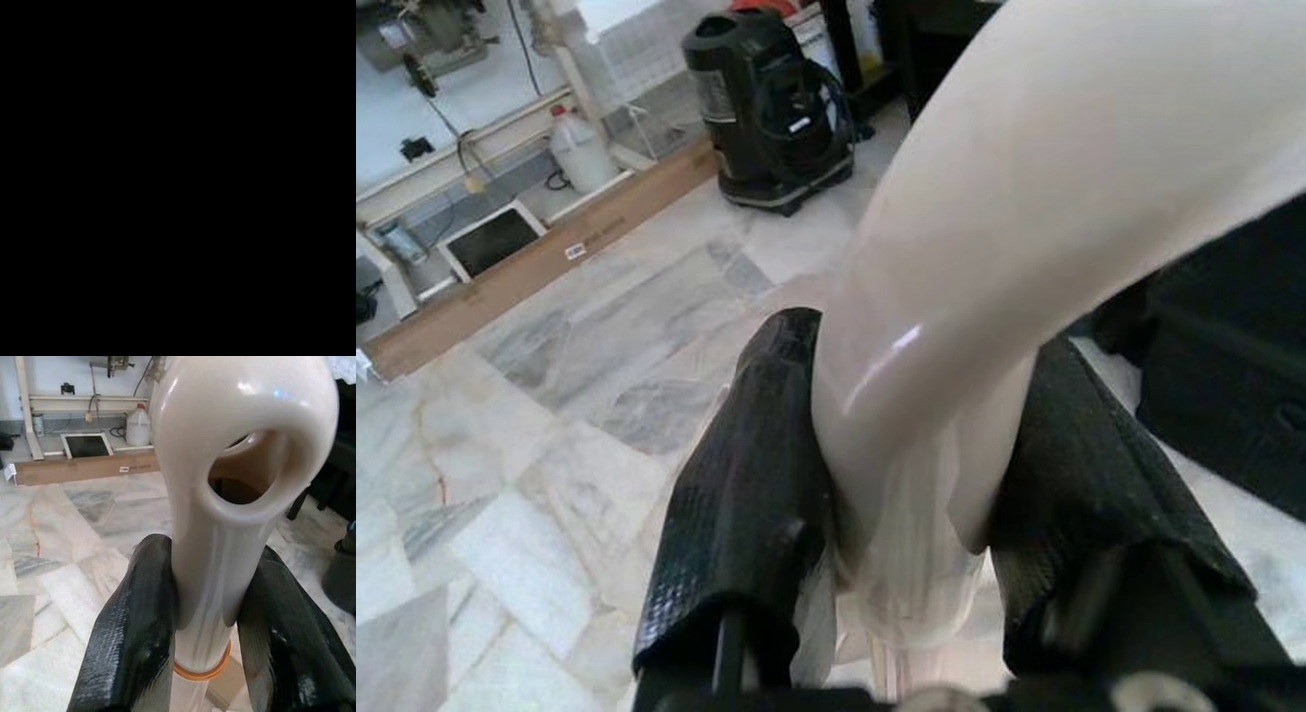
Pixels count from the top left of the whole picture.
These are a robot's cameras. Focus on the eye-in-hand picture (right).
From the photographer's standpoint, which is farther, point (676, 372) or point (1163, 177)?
point (676, 372)

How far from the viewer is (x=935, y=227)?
8.1cm

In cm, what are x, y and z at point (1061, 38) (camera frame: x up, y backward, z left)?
(3.6, -7.0, -2.7)

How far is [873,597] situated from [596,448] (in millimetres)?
1153

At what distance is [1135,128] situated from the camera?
0.214 feet

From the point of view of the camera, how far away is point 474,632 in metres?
0.93

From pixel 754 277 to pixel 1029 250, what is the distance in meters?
1.33

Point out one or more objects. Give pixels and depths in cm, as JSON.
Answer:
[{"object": "dustpan handle", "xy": [1009, 254], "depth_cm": 7.4}]

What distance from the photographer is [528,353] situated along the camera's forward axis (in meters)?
1.40

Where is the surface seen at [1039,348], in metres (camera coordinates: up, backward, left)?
(0.000, -0.083, -0.029)

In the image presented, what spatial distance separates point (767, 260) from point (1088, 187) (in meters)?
1.37

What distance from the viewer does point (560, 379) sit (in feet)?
4.27

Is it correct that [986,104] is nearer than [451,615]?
Yes

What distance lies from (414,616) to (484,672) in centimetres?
19.8

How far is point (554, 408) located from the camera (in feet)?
4.08

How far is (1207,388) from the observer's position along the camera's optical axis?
0.78 meters

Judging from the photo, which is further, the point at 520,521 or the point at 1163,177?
the point at 520,521

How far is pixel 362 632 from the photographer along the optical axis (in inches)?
38.64
